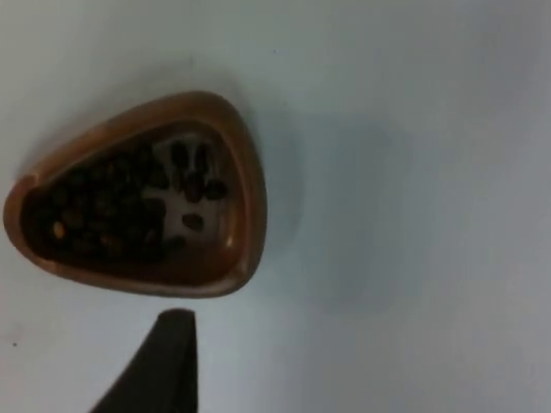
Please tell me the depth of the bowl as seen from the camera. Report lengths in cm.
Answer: 24.3 centimetres.
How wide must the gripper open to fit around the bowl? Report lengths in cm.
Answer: 9.4 centimetres.
